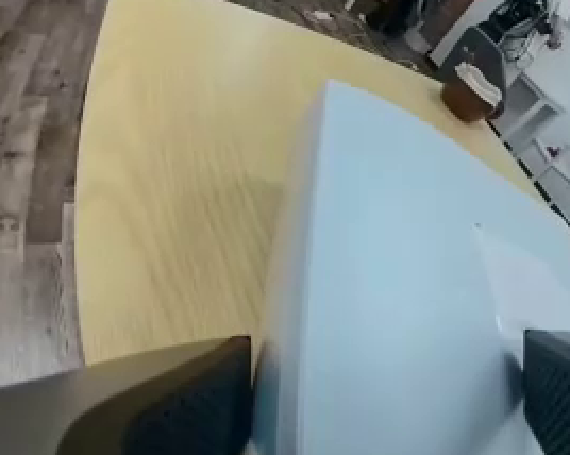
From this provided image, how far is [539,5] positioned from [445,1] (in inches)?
82.96

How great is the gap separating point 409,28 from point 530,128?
221.0 cm

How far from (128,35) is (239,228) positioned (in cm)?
19.6

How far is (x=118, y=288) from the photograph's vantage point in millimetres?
165

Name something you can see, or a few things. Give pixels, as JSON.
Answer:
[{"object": "folder", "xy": [381, 281]}]

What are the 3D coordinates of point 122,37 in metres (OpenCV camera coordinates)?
(-0.144, -0.149, 0.243)

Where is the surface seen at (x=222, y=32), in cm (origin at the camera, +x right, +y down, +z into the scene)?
(-7.4, -19.3, 30.4)

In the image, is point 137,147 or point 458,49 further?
point 458,49

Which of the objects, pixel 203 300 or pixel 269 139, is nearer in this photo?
pixel 203 300

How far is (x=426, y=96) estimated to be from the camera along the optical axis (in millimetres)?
452

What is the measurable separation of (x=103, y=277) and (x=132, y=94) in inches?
5.17

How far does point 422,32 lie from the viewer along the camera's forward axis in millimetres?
3562

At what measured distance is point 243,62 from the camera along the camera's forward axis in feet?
0.960

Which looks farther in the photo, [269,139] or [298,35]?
[298,35]

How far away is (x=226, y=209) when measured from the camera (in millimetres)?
211

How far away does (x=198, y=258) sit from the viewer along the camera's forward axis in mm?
189

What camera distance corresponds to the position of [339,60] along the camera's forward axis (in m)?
0.379

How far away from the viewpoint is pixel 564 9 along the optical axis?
1384 mm
